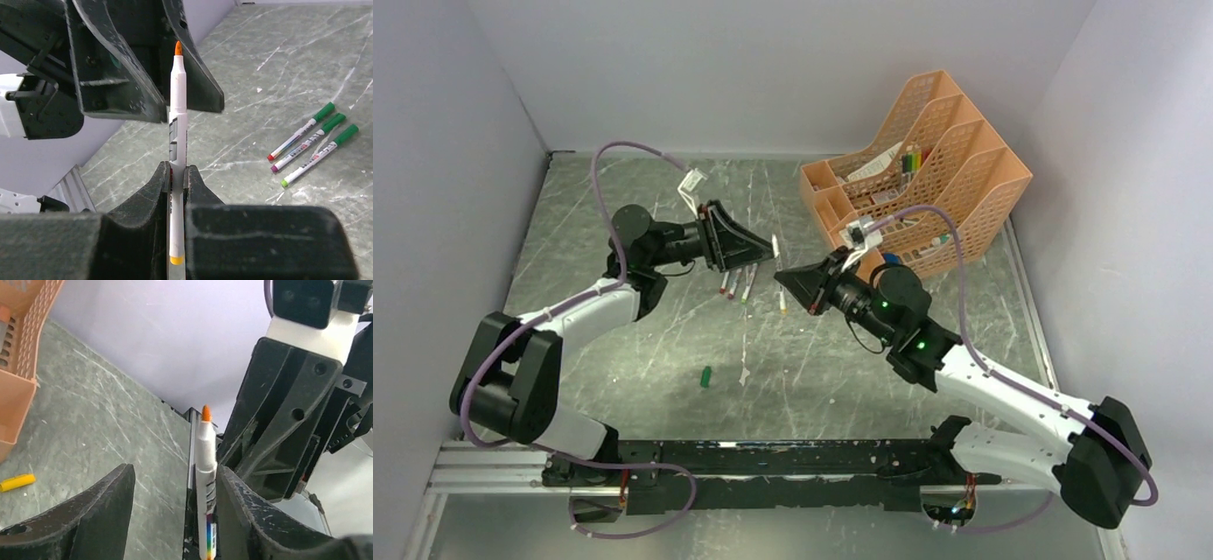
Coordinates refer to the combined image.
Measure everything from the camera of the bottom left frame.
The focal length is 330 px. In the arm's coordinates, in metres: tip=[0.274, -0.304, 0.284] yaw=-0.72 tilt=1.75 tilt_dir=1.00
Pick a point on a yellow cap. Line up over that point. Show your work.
Yellow cap: pixel (16, 481)
Where the gripper would land: (174, 471)
Offset right in the picture ≈ -0.044 m
Offset up in the picture ≈ 0.161 m (measured parallel to the ground, though from here the point appears below the landing spot)
Picture right, in the arm's axes = (cos(yaw), sin(yaw)) = (cos(-0.72), sin(-0.72)) = (0.752, -0.659)
Picture up, in the arm's axes = (-sin(yaw), cos(yaw)) = (0.659, 0.752)
Move = offset right × picture right + offset up × picture up = -0.044 × (0.752, -0.659) + 0.161 × (0.659, 0.752) = (0.073, 0.150) m
New position = tip + move = (0.274, -0.304) + (0.073, 0.150) = (0.347, -0.154) m
Distance to move = √(0.073² + 0.150²) = 0.167 m
Lined up before moving (within 0.02 m)? 0.167 ≥ 0.02, so no
